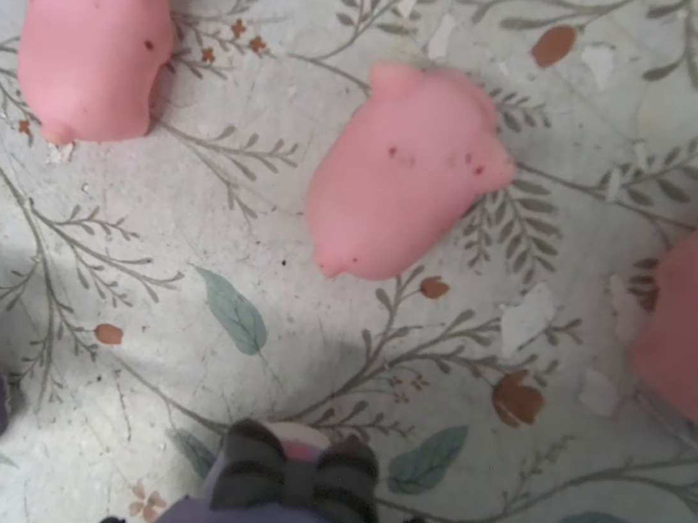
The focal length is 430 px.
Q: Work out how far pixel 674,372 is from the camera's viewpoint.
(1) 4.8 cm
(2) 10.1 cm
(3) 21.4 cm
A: (2)
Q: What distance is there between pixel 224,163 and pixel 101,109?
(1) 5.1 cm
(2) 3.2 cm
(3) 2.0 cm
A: (2)
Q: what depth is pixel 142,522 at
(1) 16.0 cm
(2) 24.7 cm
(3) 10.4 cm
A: (3)
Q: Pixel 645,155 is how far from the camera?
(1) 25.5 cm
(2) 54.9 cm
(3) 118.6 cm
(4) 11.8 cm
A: (4)
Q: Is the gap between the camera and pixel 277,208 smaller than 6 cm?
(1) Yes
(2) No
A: (2)
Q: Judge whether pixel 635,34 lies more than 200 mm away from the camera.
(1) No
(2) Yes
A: (1)
